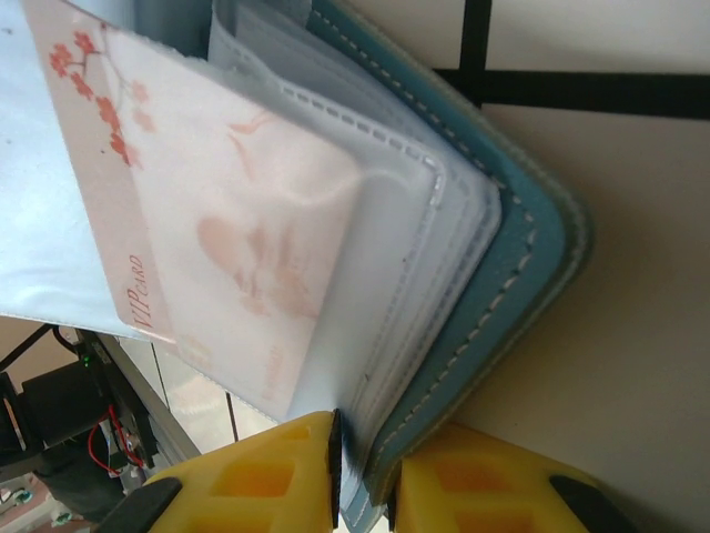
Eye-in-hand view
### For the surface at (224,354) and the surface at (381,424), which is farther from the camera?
surface at (224,354)

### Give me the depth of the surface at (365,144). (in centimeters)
6.0

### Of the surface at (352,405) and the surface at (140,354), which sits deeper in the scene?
surface at (140,354)

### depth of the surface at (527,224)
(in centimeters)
5.0

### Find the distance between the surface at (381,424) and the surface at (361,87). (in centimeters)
5.6

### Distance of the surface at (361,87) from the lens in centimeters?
6.1

